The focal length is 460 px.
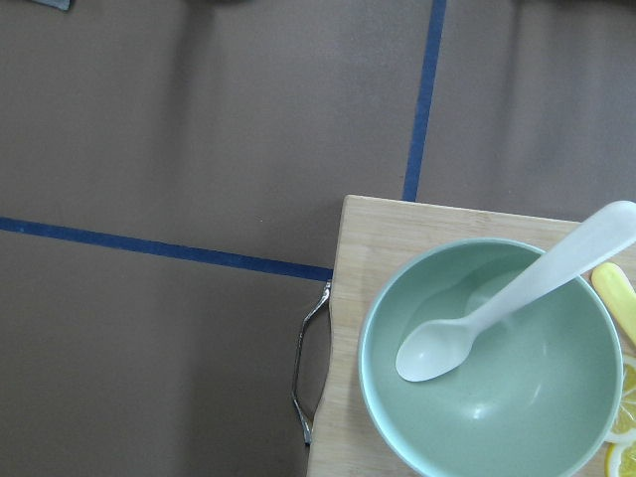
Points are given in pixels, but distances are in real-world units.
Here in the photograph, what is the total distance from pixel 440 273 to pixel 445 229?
5.3 cm

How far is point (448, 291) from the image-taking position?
295mm

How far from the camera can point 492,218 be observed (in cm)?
32.1

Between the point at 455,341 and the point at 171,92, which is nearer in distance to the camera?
the point at 455,341

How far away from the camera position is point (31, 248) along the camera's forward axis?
35.5 centimetres

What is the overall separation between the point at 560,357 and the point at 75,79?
1.297 ft

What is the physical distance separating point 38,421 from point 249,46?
32.9 cm

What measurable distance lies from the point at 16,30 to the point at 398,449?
0.415 metres

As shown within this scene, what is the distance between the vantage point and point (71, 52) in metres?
0.360

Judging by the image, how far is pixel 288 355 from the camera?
0.339 meters

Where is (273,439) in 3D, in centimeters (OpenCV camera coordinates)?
(-3.3, 14.9, 33.8)

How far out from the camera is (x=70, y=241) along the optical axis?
0.353 meters

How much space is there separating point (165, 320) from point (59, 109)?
0.607 ft

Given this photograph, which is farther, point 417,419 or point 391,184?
point 391,184

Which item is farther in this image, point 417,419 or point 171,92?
point 171,92

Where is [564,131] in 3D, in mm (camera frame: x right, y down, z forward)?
(179, -77, 334)

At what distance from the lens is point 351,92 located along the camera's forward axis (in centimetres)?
34.5

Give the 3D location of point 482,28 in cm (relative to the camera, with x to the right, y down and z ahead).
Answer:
(12.1, -15.5, 34.1)

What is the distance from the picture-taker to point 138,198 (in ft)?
1.153

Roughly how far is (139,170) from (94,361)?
0.149 metres

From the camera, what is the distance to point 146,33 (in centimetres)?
35.6
